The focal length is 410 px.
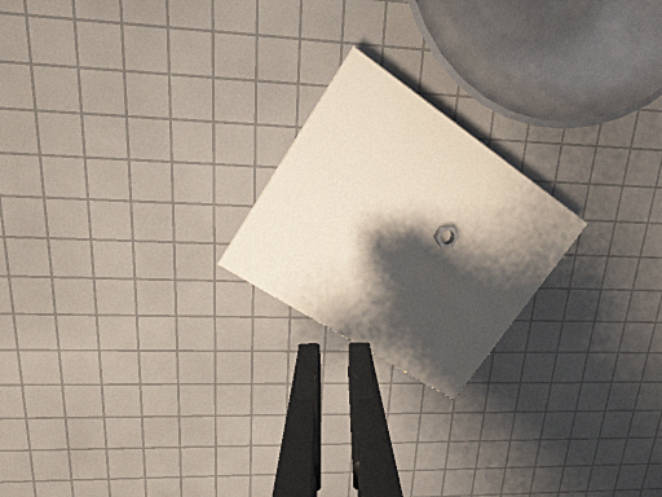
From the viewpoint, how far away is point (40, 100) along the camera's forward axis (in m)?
0.19

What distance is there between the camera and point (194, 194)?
0.679 feet

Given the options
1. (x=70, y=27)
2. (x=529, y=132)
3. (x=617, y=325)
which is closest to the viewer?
(x=70, y=27)

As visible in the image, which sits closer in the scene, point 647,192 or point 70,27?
point 70,27

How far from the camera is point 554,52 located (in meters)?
0.20

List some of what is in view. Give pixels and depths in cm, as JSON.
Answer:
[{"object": "nut", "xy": [450, 241], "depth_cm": 20.1}, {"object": "box", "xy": [384, 221], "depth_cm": 19.9}]

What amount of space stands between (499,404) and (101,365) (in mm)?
230

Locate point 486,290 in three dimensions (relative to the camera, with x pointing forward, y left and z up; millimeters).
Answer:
(212, -80, -22)

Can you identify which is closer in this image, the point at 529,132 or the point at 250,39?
the point at 250,39

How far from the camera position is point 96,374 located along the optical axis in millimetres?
223

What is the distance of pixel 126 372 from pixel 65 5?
0.18m

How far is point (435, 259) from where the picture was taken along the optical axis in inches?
8.09

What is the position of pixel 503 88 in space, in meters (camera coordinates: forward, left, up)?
(0.193, -0.080, 0.074)

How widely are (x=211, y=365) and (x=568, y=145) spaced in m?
0.23

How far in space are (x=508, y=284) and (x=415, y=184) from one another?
7.2 cm

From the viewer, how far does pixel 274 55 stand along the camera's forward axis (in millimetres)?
196

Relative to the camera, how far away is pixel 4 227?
0.20 meters

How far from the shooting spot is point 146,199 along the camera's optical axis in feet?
0.67
